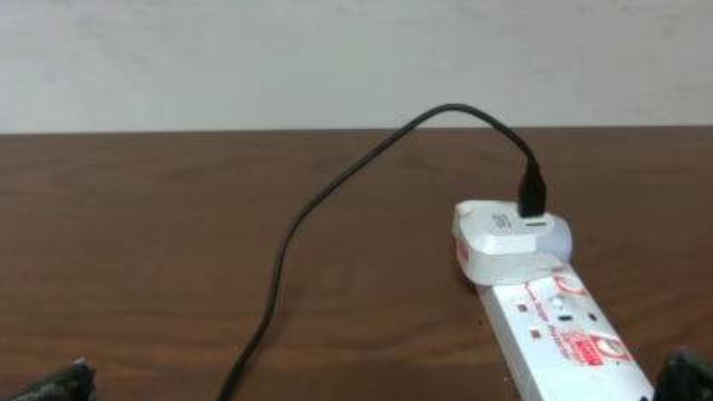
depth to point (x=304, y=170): 54.2 cm
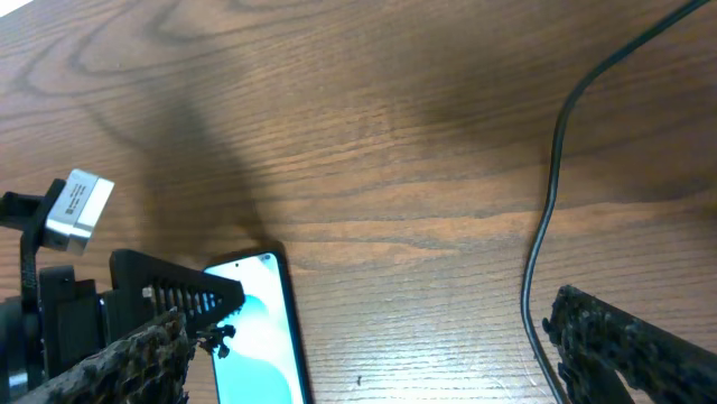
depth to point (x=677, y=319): 19.5 cm
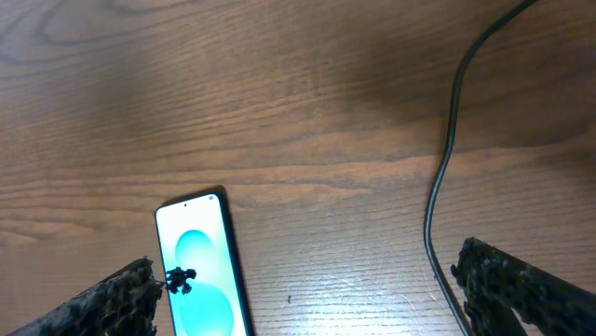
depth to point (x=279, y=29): 26.8 cm
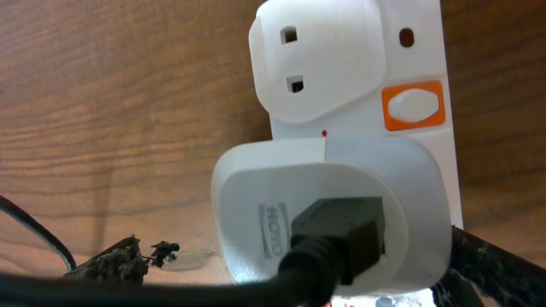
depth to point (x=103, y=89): 17.1 cm
